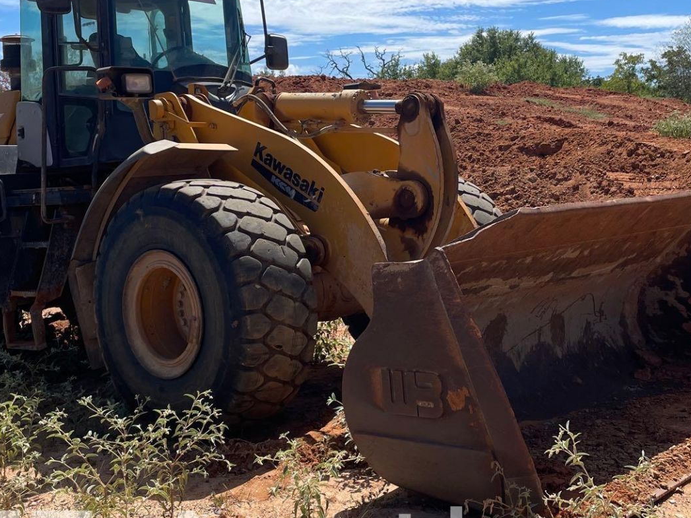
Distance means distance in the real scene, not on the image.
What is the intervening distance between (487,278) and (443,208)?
0.77 m

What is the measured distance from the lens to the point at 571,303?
16.6 ft

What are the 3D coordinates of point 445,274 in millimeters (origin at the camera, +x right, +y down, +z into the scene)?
(381, 59, 3571)

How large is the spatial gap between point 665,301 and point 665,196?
31.9 inches

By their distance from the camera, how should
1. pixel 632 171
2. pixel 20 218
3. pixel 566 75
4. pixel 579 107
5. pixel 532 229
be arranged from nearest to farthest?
pixel 532 229, pixel 20 218, pixel 632 171, pixel 579 107, pixel 566 75

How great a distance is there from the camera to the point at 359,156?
19.1ft

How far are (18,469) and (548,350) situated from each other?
2.79 meters

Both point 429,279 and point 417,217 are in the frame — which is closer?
point 429,279

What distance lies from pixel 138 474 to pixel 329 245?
154cm

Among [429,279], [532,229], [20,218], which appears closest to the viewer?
[429,279]

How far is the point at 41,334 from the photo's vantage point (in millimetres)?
6067

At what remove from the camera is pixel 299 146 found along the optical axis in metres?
5.04

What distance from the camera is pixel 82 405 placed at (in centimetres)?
587

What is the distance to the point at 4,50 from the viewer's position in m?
7.13

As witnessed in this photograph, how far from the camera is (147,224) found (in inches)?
198

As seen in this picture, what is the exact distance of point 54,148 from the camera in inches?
246

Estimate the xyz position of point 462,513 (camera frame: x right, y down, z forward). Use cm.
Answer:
(46, 98, 368)

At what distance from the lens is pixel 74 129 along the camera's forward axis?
6249mm

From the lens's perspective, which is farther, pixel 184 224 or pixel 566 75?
pixel 566 75

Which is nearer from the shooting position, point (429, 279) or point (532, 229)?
point (429, 279)

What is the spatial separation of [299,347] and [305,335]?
0.07 metres

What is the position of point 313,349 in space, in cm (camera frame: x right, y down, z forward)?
(-16, 45, 478)

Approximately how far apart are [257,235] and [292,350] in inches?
23.2
